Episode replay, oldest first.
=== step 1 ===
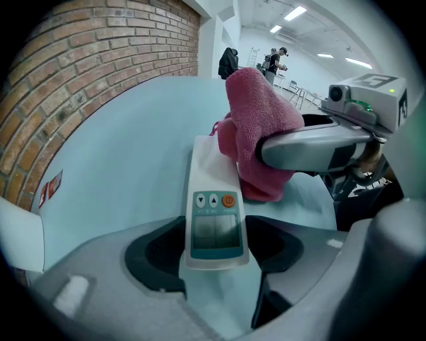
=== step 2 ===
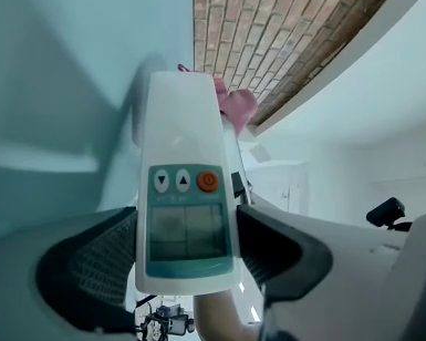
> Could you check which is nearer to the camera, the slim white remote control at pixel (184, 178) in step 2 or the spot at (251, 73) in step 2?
The slim white remote control at pixel (184, 178) in step 2
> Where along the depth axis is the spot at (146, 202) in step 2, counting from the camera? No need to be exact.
9 centimetres
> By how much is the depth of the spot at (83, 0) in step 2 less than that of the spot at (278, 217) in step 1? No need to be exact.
7 centimetres
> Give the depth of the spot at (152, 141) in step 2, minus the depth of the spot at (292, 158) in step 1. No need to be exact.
3 centimetres
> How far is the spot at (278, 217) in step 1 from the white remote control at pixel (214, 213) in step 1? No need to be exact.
8 centimetres
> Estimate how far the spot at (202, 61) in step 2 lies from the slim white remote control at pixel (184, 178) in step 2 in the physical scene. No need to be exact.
84 centimetres
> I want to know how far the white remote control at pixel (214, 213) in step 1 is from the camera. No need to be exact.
9 centimetres
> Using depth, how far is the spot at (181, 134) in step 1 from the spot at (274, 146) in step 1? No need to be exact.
15 centimetres
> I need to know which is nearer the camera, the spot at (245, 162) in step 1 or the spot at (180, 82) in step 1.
The spot at (245, 162) in step 1
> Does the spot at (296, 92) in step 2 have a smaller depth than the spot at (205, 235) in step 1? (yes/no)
No
